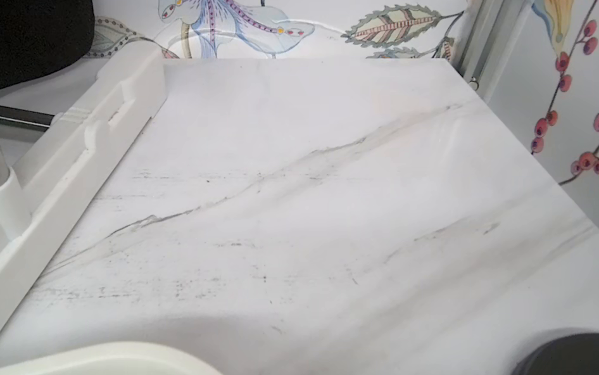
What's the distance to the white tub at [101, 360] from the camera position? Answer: 126 millimeters.
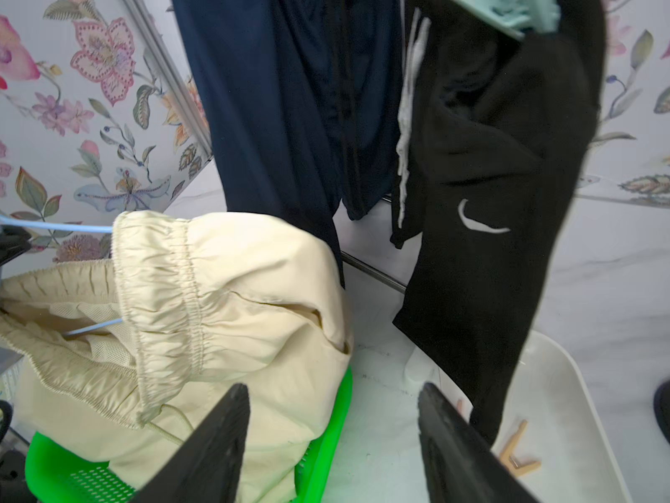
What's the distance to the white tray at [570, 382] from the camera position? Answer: 349 millimeters.
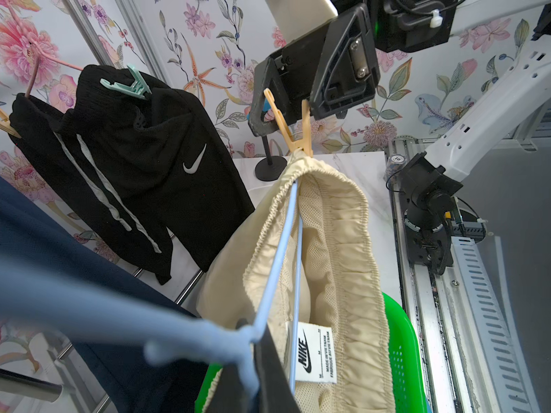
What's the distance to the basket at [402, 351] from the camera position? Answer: 321 millimeters.
